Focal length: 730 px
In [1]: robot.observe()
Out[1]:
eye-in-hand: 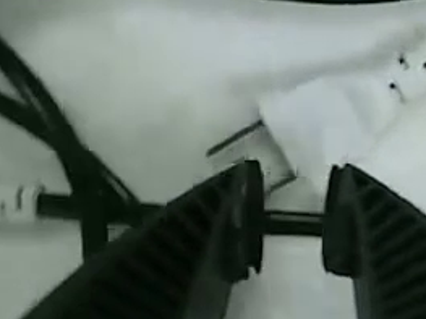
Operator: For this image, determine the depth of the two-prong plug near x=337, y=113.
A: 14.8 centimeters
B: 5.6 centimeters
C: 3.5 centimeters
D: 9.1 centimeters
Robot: A
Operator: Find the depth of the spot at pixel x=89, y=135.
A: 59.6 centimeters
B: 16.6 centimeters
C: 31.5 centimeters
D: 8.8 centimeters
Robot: B
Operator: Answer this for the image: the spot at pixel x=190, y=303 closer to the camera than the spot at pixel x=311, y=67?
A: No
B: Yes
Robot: B
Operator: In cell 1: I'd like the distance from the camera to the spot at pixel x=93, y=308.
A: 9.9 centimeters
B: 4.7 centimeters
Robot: A
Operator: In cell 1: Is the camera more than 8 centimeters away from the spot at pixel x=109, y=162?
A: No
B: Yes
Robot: B
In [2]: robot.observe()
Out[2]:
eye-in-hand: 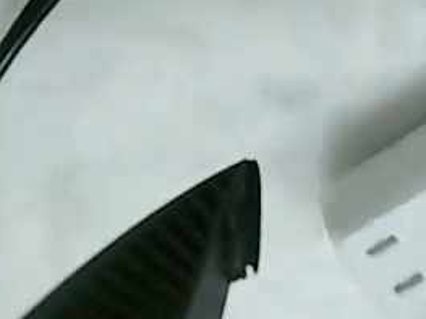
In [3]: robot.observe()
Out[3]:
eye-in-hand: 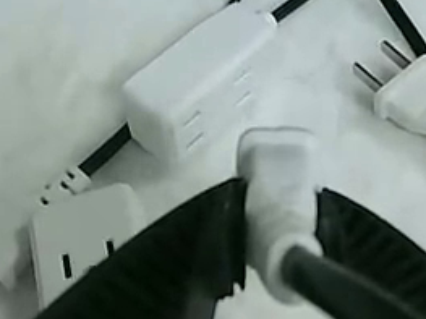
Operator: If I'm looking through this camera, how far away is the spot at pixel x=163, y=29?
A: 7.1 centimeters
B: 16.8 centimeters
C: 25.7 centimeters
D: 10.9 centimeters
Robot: C
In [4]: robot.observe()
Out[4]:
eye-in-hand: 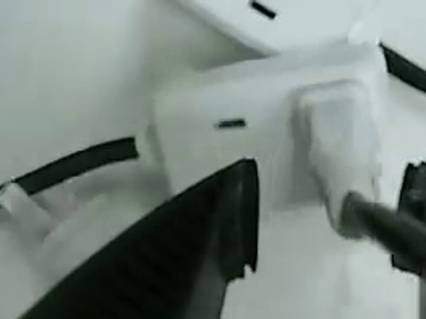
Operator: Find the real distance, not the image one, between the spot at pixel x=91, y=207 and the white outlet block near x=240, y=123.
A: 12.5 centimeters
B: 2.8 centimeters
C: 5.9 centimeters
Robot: C
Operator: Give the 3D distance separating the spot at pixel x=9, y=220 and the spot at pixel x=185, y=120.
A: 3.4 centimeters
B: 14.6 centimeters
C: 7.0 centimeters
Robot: C
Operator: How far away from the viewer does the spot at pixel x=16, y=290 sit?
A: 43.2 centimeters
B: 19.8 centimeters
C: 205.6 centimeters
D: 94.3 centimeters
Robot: B
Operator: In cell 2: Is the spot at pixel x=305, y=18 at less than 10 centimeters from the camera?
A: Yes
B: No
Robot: B
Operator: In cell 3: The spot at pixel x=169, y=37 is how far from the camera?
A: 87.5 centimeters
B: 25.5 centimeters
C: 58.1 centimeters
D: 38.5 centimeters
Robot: B
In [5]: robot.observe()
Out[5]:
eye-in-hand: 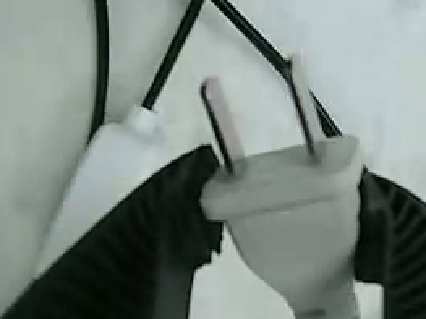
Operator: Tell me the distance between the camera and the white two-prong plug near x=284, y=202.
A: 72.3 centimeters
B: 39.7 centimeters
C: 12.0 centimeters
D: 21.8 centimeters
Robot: C
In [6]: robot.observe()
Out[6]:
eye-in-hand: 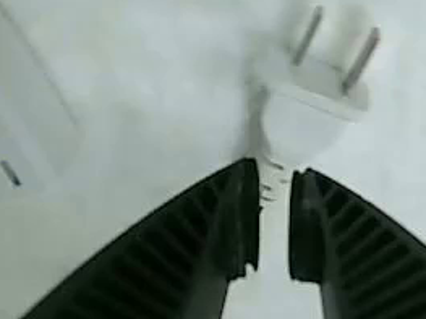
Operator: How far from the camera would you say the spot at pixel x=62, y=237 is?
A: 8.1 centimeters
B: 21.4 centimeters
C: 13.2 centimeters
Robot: B
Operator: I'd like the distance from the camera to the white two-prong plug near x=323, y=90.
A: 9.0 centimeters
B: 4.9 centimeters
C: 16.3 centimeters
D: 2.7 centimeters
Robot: C
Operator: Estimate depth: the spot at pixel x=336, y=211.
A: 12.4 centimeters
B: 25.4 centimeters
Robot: A
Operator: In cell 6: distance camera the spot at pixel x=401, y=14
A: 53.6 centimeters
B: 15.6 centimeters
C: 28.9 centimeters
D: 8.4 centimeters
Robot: B
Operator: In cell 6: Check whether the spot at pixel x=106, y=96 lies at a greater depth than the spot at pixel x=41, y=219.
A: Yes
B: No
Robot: B
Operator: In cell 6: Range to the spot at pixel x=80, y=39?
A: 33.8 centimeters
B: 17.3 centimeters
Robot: B
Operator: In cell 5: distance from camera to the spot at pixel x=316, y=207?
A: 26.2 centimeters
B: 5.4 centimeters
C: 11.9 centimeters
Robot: C
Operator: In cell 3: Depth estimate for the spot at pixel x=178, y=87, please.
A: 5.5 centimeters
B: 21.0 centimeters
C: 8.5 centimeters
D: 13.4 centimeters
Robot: B
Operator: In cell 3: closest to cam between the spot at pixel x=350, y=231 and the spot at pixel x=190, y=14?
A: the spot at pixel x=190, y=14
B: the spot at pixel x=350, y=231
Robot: B
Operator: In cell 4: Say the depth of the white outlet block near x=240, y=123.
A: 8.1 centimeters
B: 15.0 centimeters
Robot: B
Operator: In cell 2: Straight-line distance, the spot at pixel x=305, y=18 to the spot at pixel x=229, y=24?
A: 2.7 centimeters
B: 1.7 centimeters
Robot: B
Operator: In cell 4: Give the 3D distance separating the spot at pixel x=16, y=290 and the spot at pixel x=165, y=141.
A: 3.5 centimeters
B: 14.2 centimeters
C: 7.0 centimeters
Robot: C
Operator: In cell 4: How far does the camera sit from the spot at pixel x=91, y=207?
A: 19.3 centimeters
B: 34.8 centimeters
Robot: A
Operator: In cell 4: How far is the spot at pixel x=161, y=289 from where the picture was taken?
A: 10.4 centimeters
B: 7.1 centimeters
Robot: A
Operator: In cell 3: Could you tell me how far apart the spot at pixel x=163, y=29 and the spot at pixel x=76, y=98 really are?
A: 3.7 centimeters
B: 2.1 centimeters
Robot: A
